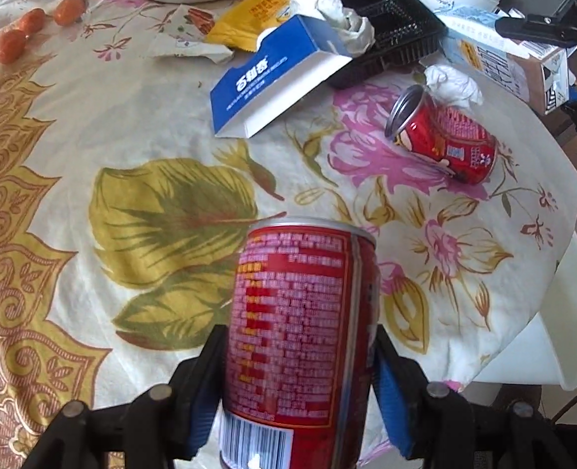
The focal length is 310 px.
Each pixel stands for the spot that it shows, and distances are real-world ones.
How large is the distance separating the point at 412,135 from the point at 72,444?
0.24 metres

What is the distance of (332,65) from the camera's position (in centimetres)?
16.1

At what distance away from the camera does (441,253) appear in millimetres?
200

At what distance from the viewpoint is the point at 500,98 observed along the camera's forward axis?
1.086ft

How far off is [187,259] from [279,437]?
110 mm

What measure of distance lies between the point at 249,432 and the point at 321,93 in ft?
0.79

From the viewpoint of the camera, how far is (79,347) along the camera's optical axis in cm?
12.9

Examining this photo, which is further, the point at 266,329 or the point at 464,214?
the point at 464,214

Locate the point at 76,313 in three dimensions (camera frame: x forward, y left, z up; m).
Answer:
(0.136, 0.117, -0.041)

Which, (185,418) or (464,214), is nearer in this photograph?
(185,418)

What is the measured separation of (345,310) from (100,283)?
0.13 meters

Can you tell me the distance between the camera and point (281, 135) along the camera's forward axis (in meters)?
0.21

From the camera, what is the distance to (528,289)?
0.20 meters

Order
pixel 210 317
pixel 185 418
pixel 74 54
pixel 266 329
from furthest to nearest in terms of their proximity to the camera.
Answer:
pixel 74 54, pixel 210 317, pixel 266 329, pixel 185 418

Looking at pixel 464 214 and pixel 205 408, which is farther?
pixel 464 214

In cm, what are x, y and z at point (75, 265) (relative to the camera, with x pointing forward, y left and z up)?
(14.5, 12.3, -1.6)

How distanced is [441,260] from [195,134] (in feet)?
0.63

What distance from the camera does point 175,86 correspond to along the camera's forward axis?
0.21 meters

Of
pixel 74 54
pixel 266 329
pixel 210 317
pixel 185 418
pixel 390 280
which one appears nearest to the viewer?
pixel 185 418

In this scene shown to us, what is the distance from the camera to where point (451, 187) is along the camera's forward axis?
8.76 inches

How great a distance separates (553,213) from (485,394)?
429 mm

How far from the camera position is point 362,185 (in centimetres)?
20.9

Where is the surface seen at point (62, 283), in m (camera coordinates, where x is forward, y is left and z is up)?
(0.139, 0.129, -0.025)
